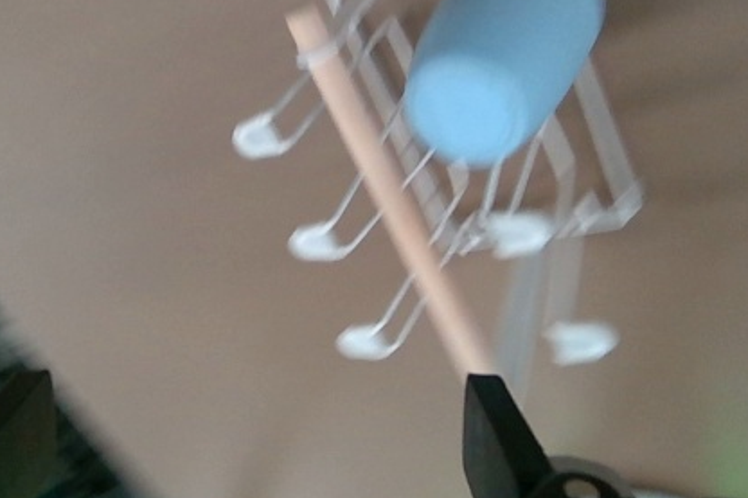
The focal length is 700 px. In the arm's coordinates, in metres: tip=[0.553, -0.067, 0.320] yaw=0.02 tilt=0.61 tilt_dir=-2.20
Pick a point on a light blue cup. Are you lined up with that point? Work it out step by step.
Light blue cup: pixel (515, 27)
Spot straight below the gripper: (423, 106)
Offset right in the picture: about 0.031 m
Offset up in the picture: about 0.030 m
Picture right, in the arm's axes = (cos(yaw), sin(yaw)) = (cos(0.02), sin(0.02)) = (1.000, 0.020)
Picture up, in the arm's axes = (-sin(yaw), cos(yaw)) = (-0.020, 1.000)
Move = offset right * picture right + offset up * picture up = 0.031 * (1.000, 0.020) + 0.030 * (-0.020, 1.000) = (0.030, 0.031) m
Target = tip + move = (0.553, -0.067) + (0.030, 0.031) = (0.583, -0.036) m
Length of the move = sqrt(0.030^2 + 0.031^2) = 0.043 m
Lined up (within 0.02 m)? 0.043 >= 0.02, so no
